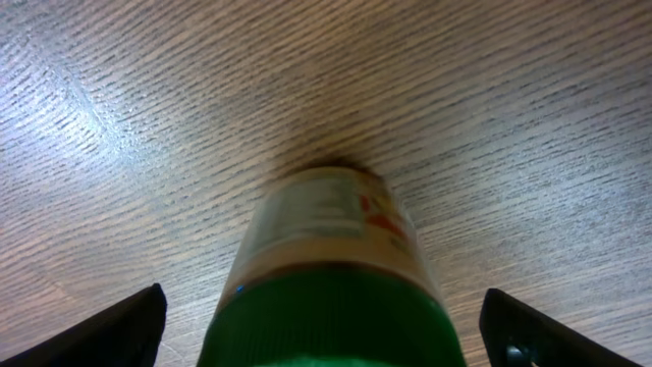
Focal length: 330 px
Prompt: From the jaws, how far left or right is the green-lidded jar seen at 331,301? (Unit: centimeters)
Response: 0.2 centimetres right

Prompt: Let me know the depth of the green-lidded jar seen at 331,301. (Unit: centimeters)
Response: roughly 6.7 centimetres

